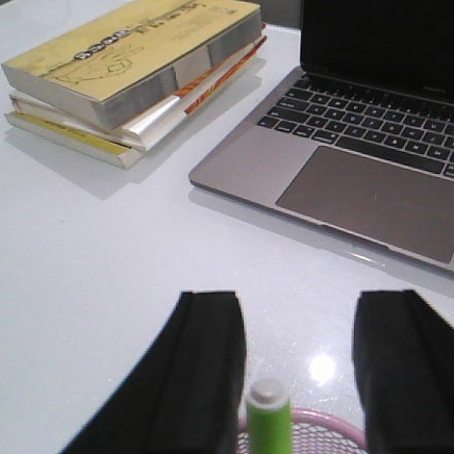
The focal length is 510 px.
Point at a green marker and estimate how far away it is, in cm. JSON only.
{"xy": [267, 401], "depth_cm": 17.4}
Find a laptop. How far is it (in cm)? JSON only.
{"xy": [433, 131], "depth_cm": 46.2}
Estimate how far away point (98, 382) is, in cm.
30.8
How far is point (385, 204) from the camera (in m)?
0.396
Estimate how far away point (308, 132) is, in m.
0.467
